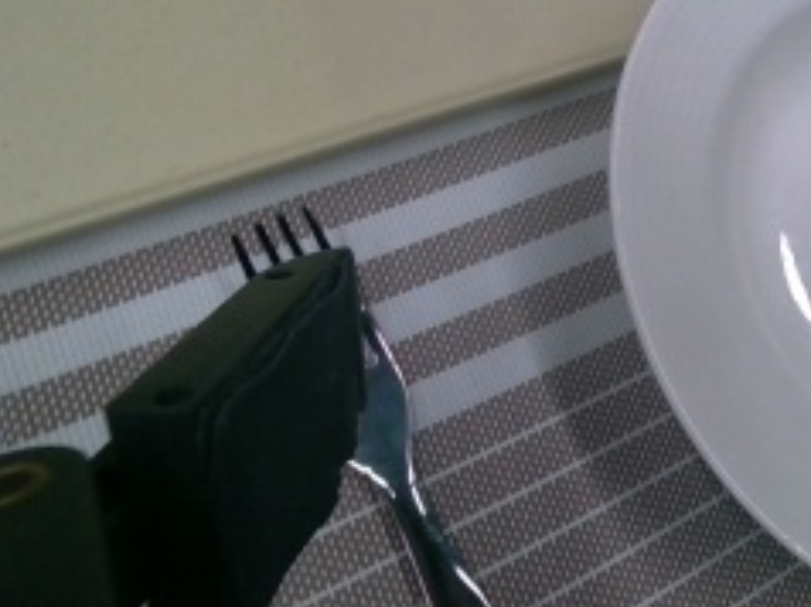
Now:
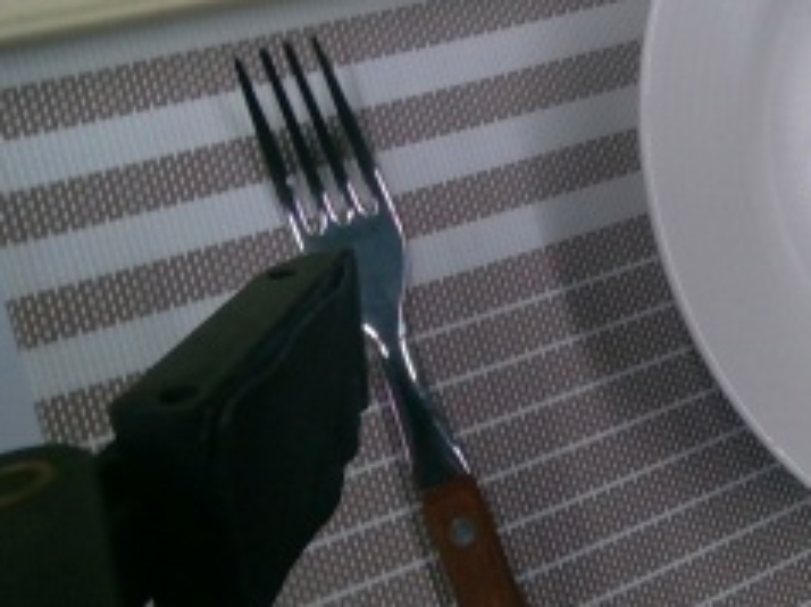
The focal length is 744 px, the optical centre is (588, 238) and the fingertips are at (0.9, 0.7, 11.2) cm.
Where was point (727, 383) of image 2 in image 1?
[730, 479]
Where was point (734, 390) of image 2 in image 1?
[738, 486]
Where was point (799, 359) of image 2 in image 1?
[802, 452]
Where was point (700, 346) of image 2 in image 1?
[698, 444]
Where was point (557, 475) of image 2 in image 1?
[581, 605]
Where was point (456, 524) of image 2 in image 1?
out of view
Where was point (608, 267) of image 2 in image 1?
[605, 387]
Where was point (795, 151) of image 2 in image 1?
[765, 253]
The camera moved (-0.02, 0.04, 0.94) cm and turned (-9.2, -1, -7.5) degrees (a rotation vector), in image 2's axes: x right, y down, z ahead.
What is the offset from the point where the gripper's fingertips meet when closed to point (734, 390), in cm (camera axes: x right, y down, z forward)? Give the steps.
Same point in image 1: (738, 486)
Lens distortion: small, but the shift is too small to rely on once the turn is undone
Estimated depth ≈ 16.2 cm
Right of the camera = (x − centre x) × depth ÷ focal length = (734 − 588) × 16.2 ÷ 744 = 3.2 cm
Down from the camera = (y − centre y) × depth ÷ focal length = (390 − 238) × 16.2 ÷ 744 = 3.3 cm
From the fingertips = (right, down, depth) − fingertips = (3.2, 3.3, 16.2) − (0.9, 0.7, 11.2) = (2.3, 2.6, 5.0) cm
If I closed now, would that point be between the fingertips? no
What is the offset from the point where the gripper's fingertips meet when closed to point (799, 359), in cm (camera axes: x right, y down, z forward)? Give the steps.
Same point in image 1: (802, 452)
Lens distortion: small, but the shift is too small to rely on once the turn is undone
Estimated depth ≈ 17.7 cm
Right of the camera = (x − centre x) × depth ÷ focal length = (799 − 588) × 17.7 ÷ 744 = 5.0 cm
Down from the camera = (y − centre y) × depth ÷ focal length = (359 − 238) × 17.7 ÷ 744 = 2.9 cm
From the fingertips = (right, down, depth) − fingertips = (5.0, 2.9, 17.7) − (0.9, 0.7, 11.2) = (4.1, 2.2, 6.5) cm
If I closed now, would that point be between the fingertips? no
